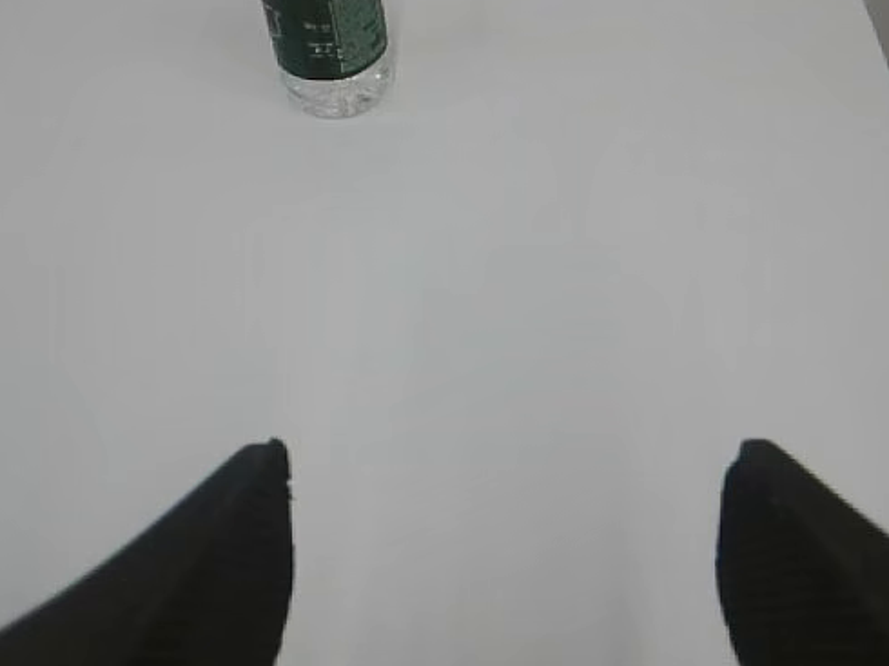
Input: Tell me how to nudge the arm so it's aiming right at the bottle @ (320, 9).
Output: Left 0.077 m and up 0.018 m.
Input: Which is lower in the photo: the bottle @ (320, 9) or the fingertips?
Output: The fingertips.
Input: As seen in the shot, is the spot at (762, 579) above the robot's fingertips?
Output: No.
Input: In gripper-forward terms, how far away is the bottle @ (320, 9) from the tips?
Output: 0.335 m.
